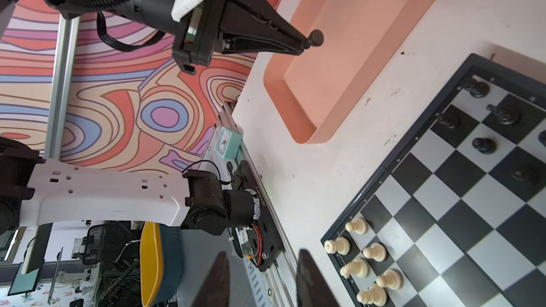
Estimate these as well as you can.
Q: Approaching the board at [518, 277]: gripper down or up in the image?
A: down
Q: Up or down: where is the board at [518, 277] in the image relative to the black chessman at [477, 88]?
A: down
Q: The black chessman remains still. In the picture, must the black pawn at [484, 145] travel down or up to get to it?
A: up
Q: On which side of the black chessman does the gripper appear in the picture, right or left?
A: left
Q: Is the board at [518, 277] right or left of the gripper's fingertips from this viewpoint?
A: right
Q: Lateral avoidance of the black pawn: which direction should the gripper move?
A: left
